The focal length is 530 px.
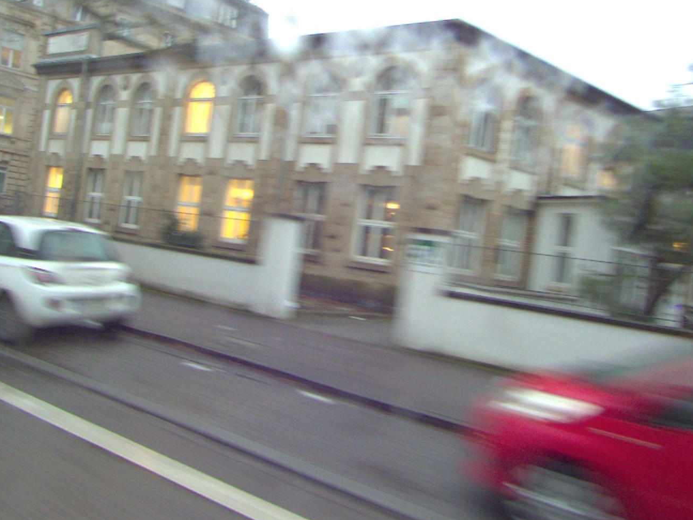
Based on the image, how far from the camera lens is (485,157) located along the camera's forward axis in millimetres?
15967

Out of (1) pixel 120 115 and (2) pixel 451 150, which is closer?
(2) pixel 451 150

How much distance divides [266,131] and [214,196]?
3.06 meters

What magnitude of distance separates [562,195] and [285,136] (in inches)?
378

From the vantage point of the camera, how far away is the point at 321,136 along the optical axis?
17213mm

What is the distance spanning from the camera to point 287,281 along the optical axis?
1007 centimetres

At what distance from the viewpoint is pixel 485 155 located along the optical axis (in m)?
16.0

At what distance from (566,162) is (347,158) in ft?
25.0

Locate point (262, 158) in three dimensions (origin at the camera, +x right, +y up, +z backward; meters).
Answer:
(-2.90, 3.35, -18.04)

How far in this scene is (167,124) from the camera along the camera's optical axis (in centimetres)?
2019

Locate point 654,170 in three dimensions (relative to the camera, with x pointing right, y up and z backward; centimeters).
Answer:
(631, 176, -1105)

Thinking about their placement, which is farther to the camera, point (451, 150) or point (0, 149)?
point (0, 149)

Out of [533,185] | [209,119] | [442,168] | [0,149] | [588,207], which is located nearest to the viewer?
[442,168]

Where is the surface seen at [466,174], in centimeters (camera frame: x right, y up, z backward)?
(352, 243, -1572)

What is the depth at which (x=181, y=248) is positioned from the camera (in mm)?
11207

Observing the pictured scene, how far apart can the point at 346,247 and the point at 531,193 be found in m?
6.37

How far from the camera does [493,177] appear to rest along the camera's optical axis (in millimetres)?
16332

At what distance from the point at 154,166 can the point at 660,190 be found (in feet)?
56.0

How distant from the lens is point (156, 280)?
11628 mm

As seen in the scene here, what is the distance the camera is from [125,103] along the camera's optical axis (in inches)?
852

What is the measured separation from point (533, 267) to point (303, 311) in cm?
966

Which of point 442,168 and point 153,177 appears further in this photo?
point 153,177

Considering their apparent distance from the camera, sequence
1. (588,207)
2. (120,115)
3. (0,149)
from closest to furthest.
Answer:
(588,207)
(120,115)
(0,149)
